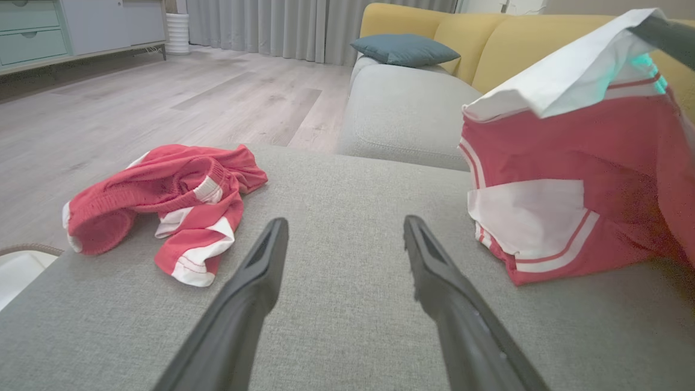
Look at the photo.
What depth would a depth sensor at the camera report for the spot at 568,134? 9.7 inches.
Quick one: the spot at 298,84 nearer the lens than the spot at 78,144? True or false? False.
Work out how far the spot at 24,72 is from the spot at 568,134. 113.6 inches.
Depth check: which is nearer the camera, the spot at 30,4 or the spot at 397,76? The spot at 397,76.
distance camera the spot at 24,72 70.9 inches.
Give the 3D distance separating the spot at 298,84 and the spot at 30,4. 63.9 inches.
Report the depth value at the spot at 400,176. 16.8 inches.
